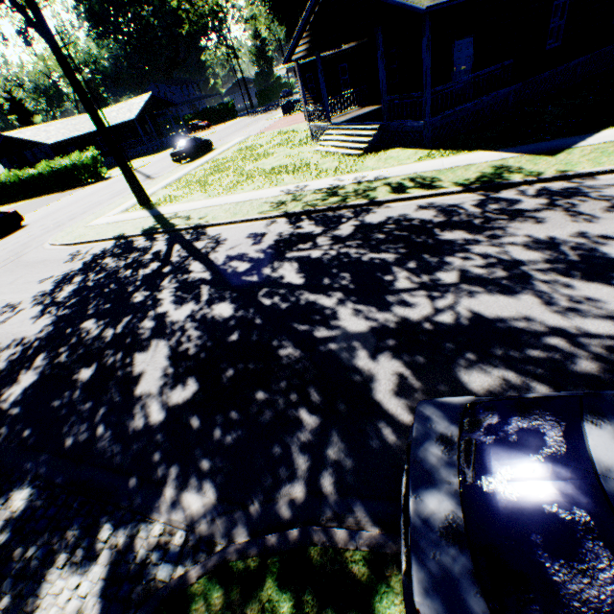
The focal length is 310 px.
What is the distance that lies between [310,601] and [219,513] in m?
1.39

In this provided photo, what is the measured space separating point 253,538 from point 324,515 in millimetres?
796

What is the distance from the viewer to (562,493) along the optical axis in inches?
73.9

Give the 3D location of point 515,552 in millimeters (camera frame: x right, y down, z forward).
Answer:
(1252, 1471, 1842)

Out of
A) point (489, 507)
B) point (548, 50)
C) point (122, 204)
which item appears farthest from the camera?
point (122, 204)

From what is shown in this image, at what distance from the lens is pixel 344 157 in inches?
599

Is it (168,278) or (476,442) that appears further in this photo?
(168,278)

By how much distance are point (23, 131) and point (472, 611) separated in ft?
184

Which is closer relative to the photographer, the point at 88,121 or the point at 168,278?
the point at 168,278

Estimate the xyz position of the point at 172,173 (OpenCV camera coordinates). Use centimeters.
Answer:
(-1076, -1069, 2452)

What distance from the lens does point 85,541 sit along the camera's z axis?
378 centimetres

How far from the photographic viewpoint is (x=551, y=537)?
70.2 inches

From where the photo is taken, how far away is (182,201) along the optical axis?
650 inches

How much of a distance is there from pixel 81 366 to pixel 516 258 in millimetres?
9382

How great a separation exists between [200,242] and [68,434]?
24.1ft

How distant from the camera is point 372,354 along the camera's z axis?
502 cm

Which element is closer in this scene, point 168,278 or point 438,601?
point 438,601

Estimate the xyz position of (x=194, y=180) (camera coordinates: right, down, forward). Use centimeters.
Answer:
(-746, -835, 2033)

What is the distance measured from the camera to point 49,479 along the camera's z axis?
4.63 meters

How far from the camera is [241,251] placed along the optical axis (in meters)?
9.51

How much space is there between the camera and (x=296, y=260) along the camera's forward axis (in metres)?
8.17

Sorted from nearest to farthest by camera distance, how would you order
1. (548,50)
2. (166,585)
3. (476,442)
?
1. (476,442)
2. (166,585)
3. (548,50)

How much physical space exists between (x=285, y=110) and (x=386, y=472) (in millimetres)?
43517
